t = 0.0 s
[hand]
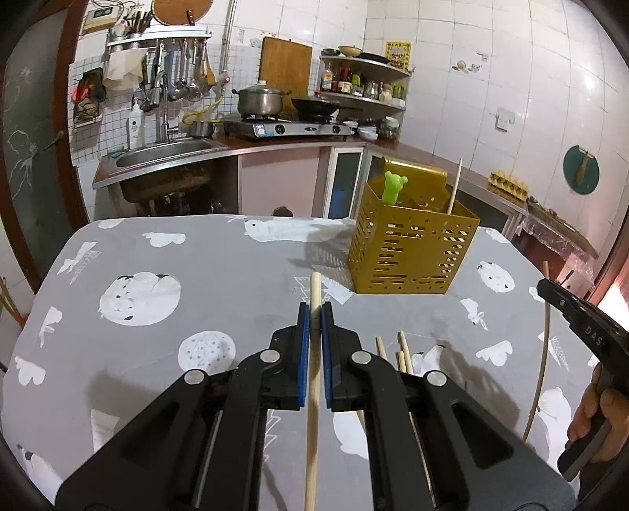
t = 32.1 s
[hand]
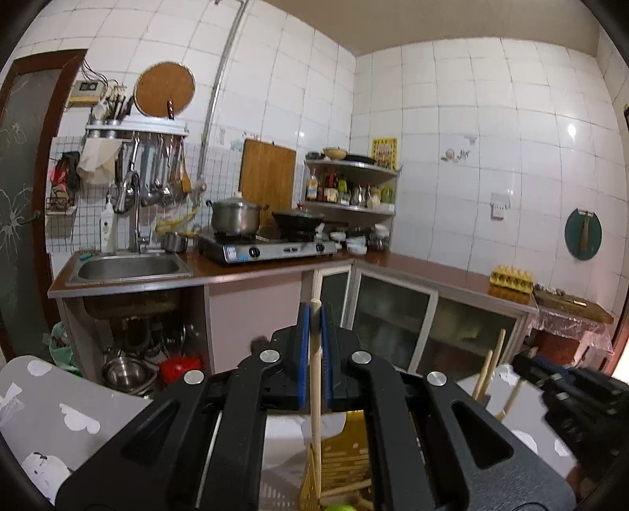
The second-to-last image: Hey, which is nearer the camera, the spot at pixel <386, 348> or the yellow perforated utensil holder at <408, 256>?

spot at pixel <386, 348>

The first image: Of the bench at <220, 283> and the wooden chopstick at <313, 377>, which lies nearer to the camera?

wooden chopstick

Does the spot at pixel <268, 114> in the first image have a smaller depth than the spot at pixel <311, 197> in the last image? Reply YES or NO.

YES.

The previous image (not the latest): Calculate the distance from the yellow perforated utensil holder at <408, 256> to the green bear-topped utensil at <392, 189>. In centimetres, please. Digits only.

9.8

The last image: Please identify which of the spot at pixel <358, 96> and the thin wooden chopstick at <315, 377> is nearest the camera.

thin wooden chopstick at <315, 377>

